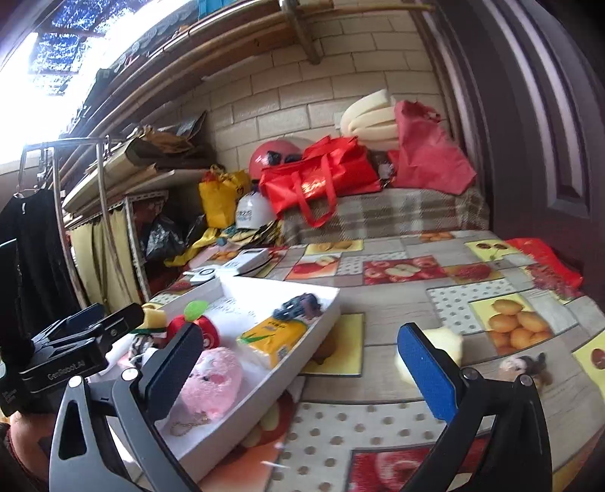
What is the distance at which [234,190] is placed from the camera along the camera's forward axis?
98.6cm

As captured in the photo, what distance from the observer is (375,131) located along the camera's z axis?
717 millimetres

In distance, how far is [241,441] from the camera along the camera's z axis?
0.14 meters

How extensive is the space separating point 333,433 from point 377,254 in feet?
1.42

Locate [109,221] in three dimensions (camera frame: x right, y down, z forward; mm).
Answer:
(-780, -144, 710)

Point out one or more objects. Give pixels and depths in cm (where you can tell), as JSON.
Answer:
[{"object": "tray", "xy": [265, 390], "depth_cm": 16.8}, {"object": "small plush", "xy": [524, 365]}]

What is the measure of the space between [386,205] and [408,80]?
0.73 m

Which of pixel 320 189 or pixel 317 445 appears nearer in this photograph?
pixel 317 445

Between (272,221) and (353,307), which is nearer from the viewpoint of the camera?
(353,307)

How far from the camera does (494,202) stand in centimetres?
56.2

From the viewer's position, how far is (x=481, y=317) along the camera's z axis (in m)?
0.23

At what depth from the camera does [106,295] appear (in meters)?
1.12

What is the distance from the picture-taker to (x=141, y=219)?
0.99m

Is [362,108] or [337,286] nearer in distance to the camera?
[337,286]

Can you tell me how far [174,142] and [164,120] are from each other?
22.52 inches

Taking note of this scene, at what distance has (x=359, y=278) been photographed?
423 millimetres

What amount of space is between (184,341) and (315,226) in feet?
2.32

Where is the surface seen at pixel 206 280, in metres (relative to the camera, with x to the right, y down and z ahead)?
(-0.214, 0.056, 0.505)
